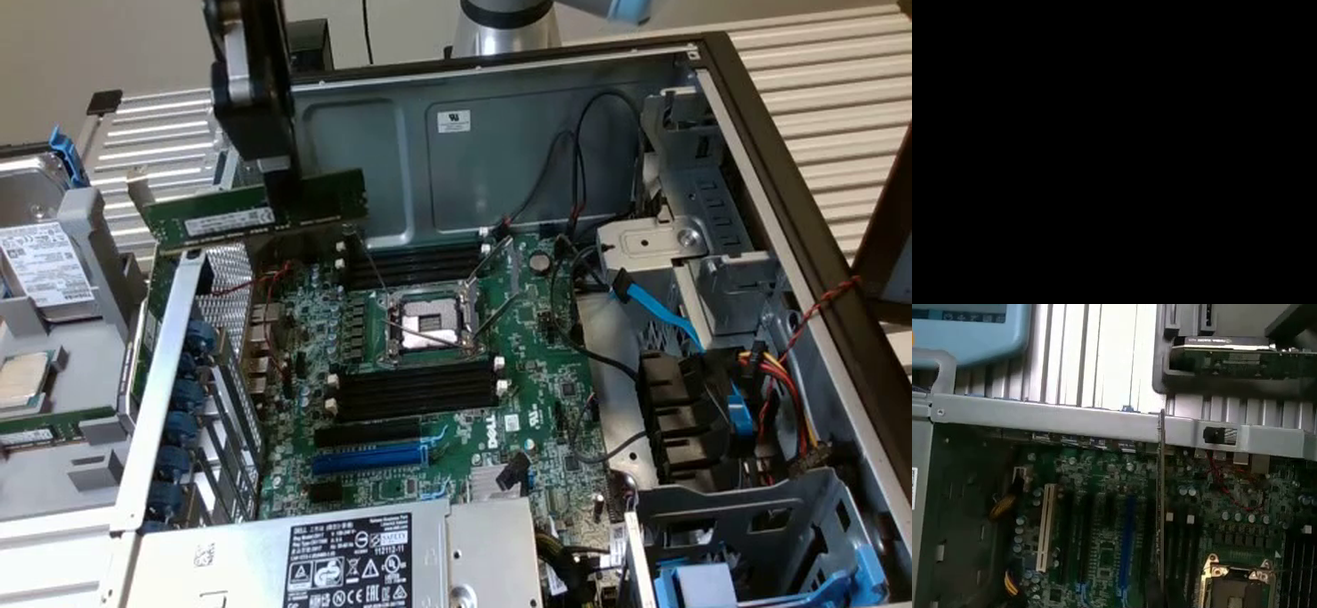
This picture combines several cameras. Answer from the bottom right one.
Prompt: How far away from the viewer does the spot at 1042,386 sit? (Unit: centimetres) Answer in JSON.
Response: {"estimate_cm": 38.5}

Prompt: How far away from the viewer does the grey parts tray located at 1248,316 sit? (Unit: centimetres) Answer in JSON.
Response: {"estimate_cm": 36.5}

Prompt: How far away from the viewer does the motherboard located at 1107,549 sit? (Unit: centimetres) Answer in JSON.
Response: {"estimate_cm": 35.9}

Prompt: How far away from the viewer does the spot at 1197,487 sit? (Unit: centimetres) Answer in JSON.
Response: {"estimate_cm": 35.4}

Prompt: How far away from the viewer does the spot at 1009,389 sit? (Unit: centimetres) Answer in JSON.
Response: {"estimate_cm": 38.6}

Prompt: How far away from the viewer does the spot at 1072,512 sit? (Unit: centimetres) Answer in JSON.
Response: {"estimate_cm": 35.8}

